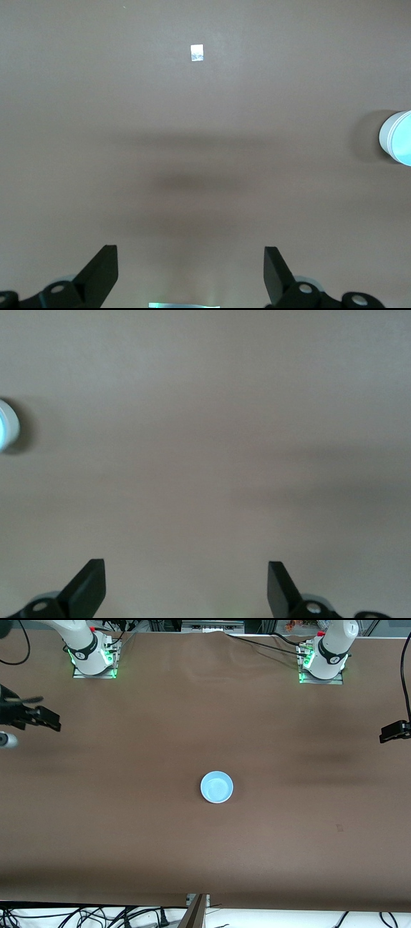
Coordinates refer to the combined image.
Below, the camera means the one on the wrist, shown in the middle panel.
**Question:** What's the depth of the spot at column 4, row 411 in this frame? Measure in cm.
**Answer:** 53.3

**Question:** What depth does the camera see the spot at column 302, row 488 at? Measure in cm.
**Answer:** 57.5

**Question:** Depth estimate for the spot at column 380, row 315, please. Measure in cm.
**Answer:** 48.6

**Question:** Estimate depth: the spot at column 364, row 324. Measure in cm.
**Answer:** 49.1

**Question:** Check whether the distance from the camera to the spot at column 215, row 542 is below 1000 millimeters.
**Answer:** yes

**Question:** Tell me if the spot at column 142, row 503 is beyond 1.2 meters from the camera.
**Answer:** no

